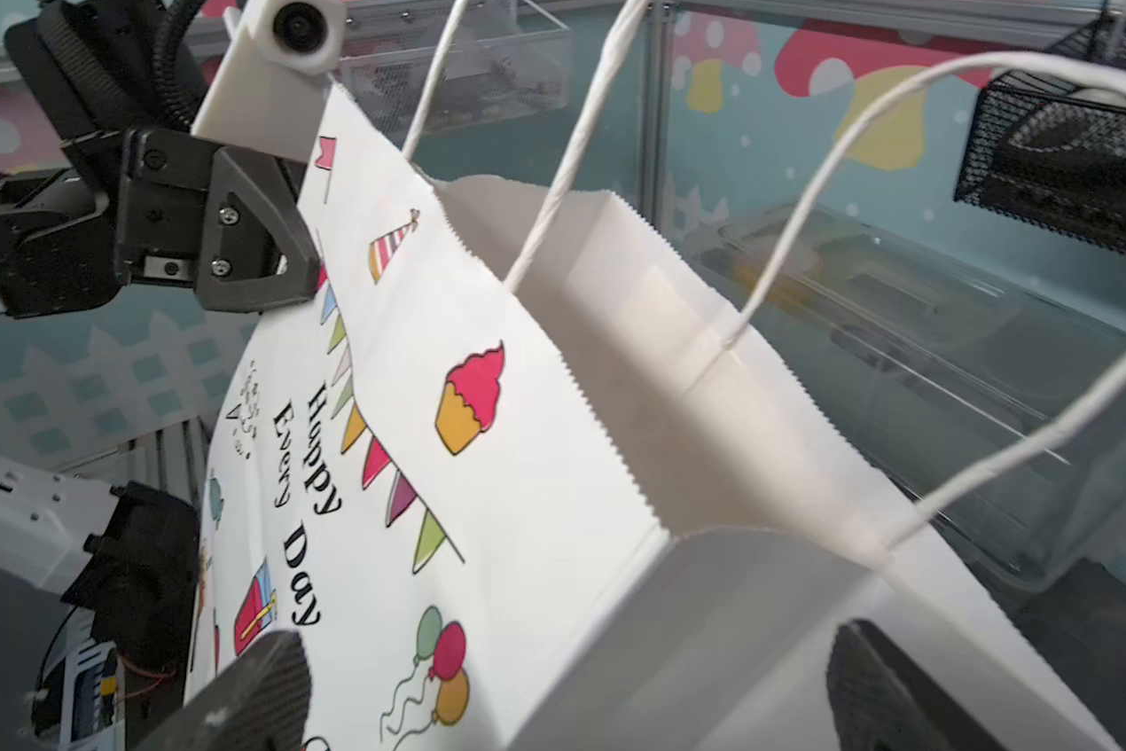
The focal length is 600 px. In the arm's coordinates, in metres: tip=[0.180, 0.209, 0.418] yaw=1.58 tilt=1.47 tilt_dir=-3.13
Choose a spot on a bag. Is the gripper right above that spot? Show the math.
Bag: at (543, 500)
Spot straight below the gripper: (567, 680)
Error right in the image: about -0.004 m
Error up in the image: about 0.019 m
Image right, in the arm's axes = (cos(yaw), sin(yaw)) = (cos(1.58), sin(1.58)) = (-0.009, 1.000)
Image up, in the arm's axes = (-sin(yaw), cos(yaw)) = (-1.000, -0.009)
Move = error right * image right + error up * image up = -0.004 * (-0.009, 1.000) + 0.019 * (-1.000, -0.009) = (-0.019, -0.004) m
Target = tip + move = (0.180, 0.209) + (-0.019, -0.004) = (0.161, 0.205) m
Distance to move = sqrt((-0.019)^2 + (-0.004)^2) = 0.019 m
Lined up (within 0.02 m)? 0.019 < 0.02, so yes
